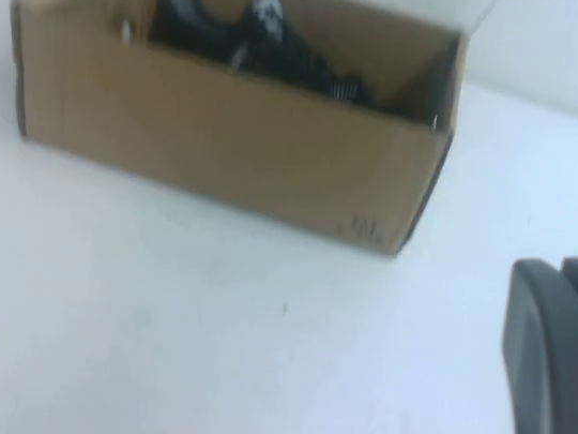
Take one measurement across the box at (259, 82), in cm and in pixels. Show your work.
True span ≈ 32.0 cm
Edges: (12, 2), (450, 144)
Apparent span = sqrt((450 - 12)^2 + (144 - 2)^2) = 460 px
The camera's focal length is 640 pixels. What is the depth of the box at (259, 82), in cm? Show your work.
Depth = focal length * true span / apparent span = 640 * 32.0 / 460 = 44.5 cm
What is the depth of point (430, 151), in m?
0.437
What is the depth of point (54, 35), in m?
0.466
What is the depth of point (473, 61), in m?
0.788
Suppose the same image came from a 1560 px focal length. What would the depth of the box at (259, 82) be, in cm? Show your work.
Depth = focal length * true span / apparent span = 1560 * 32.0 / 460 = 108.5 cm
